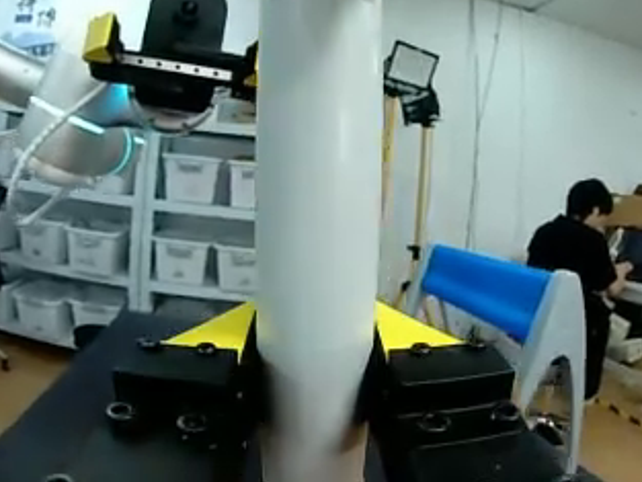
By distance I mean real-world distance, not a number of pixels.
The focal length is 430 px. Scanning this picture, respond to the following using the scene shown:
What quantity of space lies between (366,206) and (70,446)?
1.719 feet

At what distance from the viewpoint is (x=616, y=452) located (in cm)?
146.1

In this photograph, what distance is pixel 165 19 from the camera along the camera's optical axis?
0.296 m

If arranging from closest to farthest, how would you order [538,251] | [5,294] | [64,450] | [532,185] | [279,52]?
1. [279,52]
2. [64,450]
3. [538,251]
4. [5,294]
5. [532,185]

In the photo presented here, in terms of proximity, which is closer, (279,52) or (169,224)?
(279,52)

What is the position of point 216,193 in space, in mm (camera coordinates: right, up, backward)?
(-538, 234, -2178)

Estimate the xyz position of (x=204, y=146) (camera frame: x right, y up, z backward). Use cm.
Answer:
(-69.5, 54.4, -245.7)

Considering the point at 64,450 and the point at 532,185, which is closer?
the point at 64,450

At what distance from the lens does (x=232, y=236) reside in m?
2.455

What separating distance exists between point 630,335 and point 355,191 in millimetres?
3523

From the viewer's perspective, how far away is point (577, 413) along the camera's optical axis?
1.216ft

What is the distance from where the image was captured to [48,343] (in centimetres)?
217.9

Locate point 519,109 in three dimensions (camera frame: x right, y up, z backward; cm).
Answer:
(148.4, 91.2, -285.6)

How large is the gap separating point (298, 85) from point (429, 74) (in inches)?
86.57

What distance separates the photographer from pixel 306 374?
0.267 feet

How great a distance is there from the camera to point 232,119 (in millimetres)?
2119

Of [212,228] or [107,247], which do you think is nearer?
[107,247]

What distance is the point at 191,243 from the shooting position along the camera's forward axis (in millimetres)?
2076

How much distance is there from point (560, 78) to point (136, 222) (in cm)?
319.6

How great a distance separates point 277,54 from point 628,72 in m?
4.333

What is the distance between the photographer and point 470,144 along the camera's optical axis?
2809mm

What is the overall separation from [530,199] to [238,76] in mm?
3086

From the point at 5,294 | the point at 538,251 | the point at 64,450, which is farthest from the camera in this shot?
the point at 5,294
